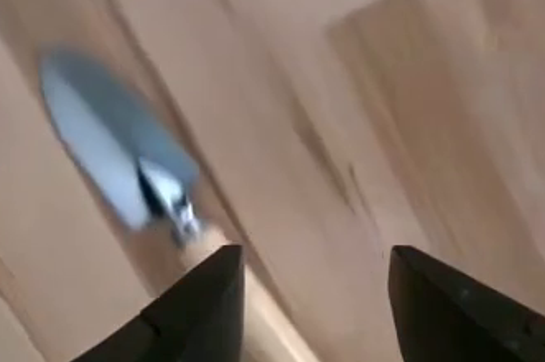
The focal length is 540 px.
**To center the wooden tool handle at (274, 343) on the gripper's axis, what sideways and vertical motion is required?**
0.4 inches left, 2.6 inches down.

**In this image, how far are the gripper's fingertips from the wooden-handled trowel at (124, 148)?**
4.3 inches.

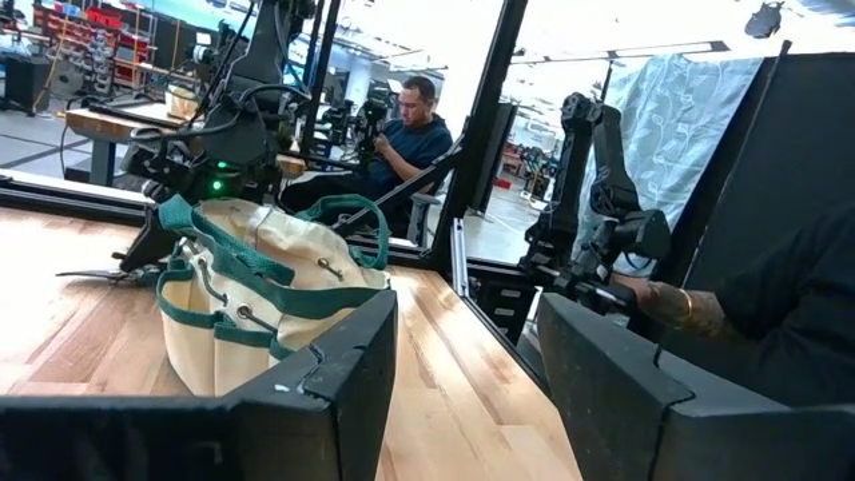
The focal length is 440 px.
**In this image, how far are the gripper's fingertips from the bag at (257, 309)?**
7.2 inches.

